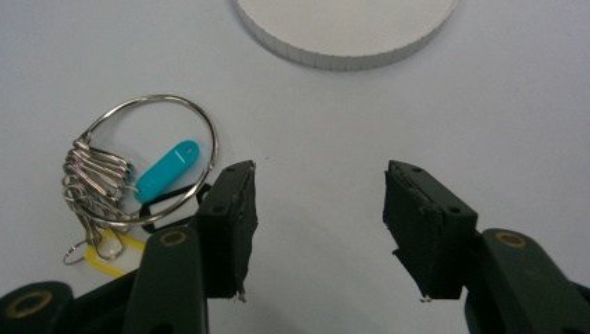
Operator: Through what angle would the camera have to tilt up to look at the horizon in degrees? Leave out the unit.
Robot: 75
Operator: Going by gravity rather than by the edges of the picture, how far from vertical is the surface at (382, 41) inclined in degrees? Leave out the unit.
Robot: 89
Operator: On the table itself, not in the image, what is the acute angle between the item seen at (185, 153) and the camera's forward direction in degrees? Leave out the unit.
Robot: 46
